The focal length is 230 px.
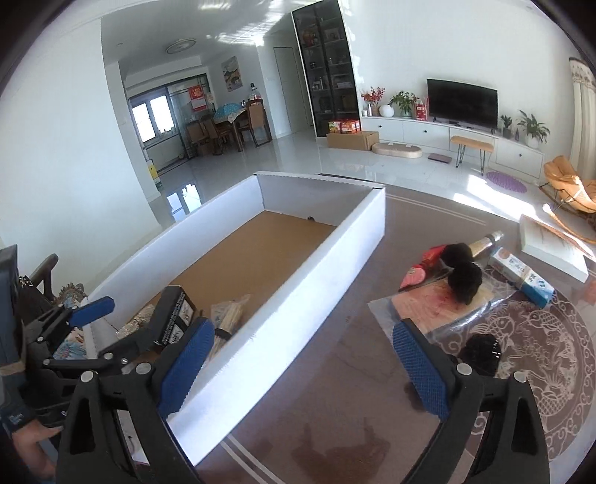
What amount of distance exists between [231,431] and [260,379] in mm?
80

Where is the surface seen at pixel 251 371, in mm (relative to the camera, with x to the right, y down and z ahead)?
(-47, 108, 191)

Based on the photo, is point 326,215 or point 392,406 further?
point 326,215

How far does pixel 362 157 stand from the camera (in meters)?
2.461

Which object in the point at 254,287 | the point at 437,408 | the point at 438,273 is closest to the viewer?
the point at 437,408

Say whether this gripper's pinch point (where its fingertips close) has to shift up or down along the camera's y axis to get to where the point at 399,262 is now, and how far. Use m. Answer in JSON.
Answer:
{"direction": "up", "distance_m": 0.025}

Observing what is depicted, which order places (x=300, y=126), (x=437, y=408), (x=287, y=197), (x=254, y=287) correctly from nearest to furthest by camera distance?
(x=437, y=408) → (x=254, y=287) → (x=287, y=197) → (x=300, y=126)

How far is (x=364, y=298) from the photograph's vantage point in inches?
12.26

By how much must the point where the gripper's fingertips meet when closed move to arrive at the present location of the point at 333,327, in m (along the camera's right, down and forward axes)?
(0.040, 0.057, 0.154)

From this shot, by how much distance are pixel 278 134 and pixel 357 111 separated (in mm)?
2056

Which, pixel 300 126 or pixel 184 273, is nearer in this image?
pixel 184 273

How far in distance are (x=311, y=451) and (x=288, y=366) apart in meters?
0.108

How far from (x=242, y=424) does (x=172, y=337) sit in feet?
0.501

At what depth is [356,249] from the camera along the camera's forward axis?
0.997ft

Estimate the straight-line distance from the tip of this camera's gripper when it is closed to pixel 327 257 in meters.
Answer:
0.119

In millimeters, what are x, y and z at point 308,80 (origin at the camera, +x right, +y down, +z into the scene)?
(95, -2719, 2795)

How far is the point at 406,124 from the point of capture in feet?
7.466

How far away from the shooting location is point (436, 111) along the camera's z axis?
2.019m

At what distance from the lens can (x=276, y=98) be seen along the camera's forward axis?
12.521ft

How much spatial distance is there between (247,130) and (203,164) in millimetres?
1109

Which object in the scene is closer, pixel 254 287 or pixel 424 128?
pixel 254 287

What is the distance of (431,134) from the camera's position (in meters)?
2.130

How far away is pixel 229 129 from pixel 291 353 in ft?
15.186

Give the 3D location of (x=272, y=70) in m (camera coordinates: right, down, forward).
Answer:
(-0.591, -3.699, 3.443)

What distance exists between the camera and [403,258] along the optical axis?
357 mm

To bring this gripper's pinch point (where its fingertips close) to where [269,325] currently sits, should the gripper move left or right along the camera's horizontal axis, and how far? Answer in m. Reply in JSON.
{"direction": "left", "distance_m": 0.029}

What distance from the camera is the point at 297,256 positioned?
40.2 cm
